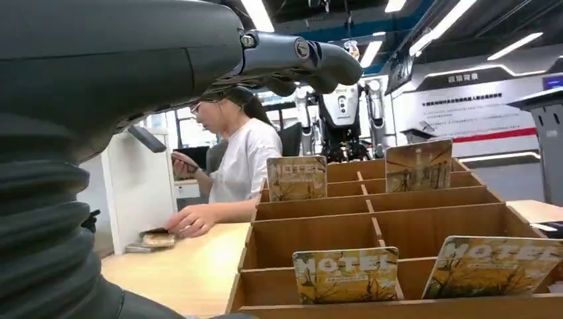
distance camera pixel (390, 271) around 0.140 m
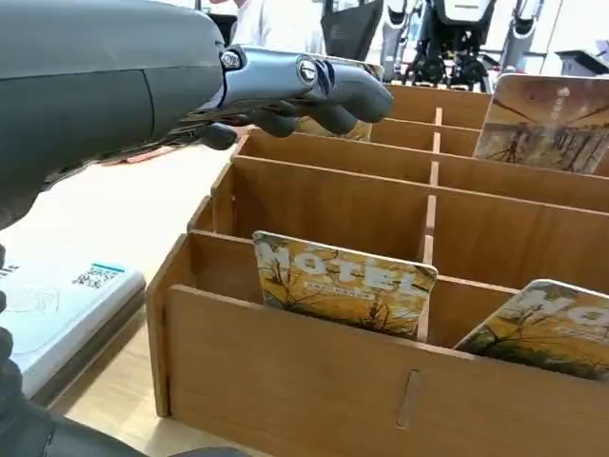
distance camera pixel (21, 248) around 0.230 m
